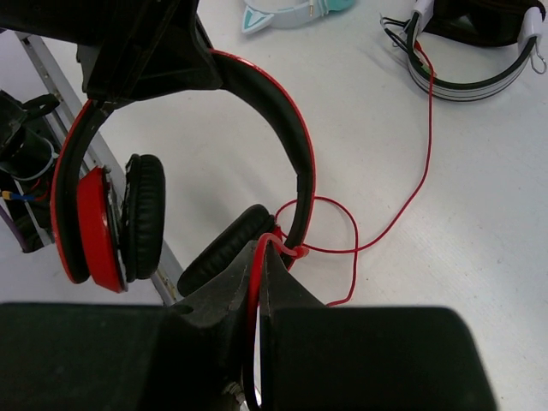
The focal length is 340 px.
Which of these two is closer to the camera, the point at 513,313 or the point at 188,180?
the point at 513,313

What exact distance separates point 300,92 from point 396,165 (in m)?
0.17

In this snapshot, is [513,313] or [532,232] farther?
[532,232]

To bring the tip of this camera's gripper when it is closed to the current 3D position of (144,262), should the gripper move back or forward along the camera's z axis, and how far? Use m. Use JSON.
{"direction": "forward", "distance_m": 0.055}

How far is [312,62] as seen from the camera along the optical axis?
474 millimetres

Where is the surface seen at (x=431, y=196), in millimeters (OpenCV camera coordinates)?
(183, -16, 387)

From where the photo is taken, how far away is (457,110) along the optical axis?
1.383 feet

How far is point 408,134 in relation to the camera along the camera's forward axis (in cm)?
41.8

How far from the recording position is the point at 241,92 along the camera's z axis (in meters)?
0.25

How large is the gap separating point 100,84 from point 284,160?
0.877 feet

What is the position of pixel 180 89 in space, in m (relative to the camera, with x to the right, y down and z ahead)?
(-0.067, -0.087, 0.239)

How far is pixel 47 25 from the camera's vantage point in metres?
0.15

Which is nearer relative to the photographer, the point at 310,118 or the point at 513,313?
the point at 513,313

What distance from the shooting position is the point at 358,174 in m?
0.41

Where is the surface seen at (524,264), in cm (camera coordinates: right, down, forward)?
(26.4, 5.7, 35.0)

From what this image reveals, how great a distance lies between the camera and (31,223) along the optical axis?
435 mm

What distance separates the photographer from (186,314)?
2.64 inches

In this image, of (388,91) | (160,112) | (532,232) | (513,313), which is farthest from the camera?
(160,112)

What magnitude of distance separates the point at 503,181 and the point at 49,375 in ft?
1.50

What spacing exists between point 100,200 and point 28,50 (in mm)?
557

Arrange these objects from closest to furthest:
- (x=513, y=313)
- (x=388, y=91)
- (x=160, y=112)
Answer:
(x=513, y=313)
(x=388, y=91)
(x=160, y=112)

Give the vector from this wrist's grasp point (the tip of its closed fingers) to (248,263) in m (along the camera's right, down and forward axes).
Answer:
(-0.002, 0.001, -0.037)

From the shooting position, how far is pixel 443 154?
1.323ft

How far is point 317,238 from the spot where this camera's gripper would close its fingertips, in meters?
0.24

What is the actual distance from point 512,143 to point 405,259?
7.77 inches

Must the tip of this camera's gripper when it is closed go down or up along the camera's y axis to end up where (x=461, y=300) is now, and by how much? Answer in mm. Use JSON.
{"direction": "down", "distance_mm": 77}

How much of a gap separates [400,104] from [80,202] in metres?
0.39
